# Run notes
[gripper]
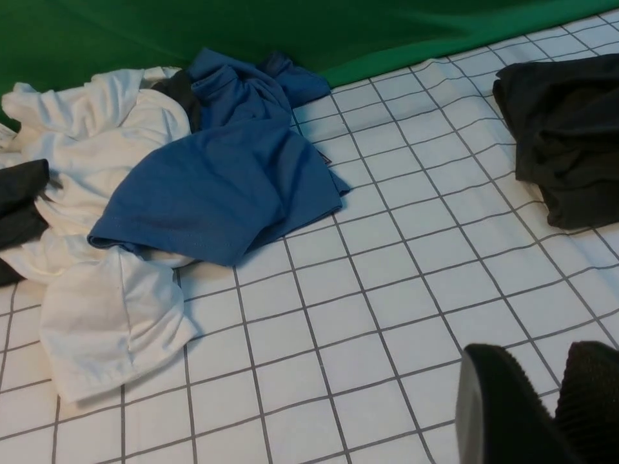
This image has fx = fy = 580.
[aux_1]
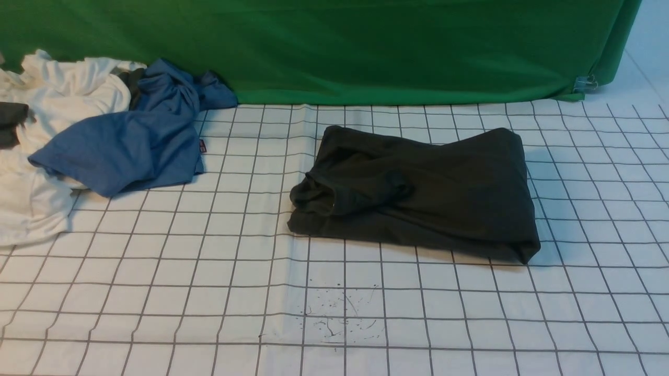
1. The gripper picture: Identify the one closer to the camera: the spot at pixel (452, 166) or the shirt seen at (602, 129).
The shirt seen at (602, 129).
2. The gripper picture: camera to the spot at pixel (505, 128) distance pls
57.6 centimeters.
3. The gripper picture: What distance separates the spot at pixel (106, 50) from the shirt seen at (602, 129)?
48.1 centimeters.
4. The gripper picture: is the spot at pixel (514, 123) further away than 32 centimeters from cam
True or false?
True.
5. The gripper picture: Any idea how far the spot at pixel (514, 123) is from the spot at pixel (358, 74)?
19.4 centimeters.
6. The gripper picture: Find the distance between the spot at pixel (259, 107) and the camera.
59.3 centimeters.
